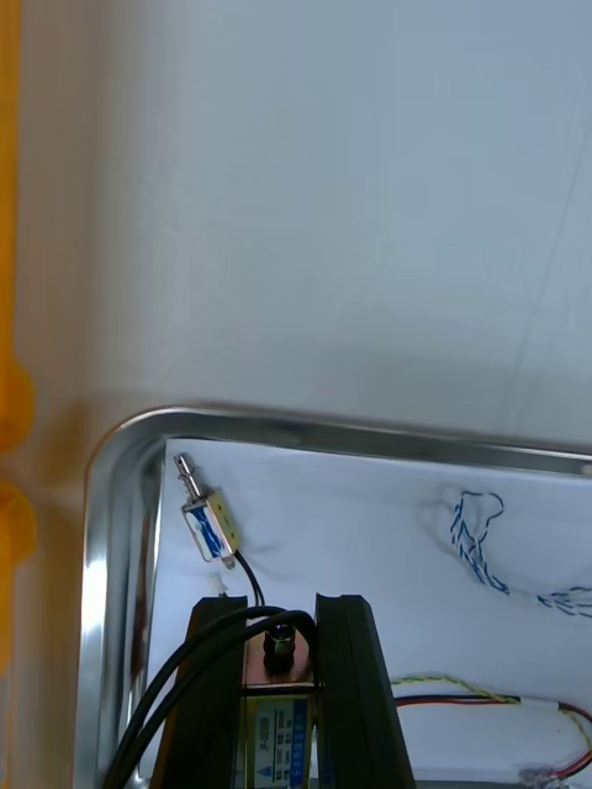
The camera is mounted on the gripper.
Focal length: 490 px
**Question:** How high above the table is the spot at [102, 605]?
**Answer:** 1.2in

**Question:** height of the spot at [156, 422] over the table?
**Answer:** 1.2in

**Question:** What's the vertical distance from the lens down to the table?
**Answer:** 8.5in

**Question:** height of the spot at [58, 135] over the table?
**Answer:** 0.0in

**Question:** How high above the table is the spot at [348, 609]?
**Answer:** 5.4in

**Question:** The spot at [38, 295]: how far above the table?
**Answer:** 0.0in

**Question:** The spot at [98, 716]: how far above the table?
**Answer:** 1.1in

